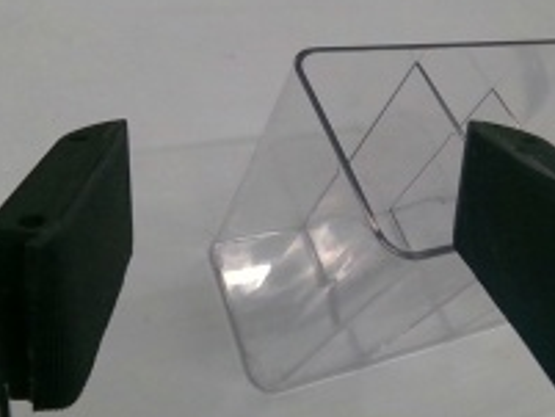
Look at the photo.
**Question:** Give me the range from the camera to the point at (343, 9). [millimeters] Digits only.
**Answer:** 331

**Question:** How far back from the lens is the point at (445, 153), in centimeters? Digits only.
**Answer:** 17.3

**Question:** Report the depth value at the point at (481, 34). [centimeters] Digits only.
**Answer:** 36.1

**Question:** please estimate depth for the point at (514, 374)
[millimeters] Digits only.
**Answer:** 243

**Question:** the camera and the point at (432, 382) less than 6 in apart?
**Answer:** No.

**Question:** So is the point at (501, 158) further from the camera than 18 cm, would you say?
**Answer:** No.

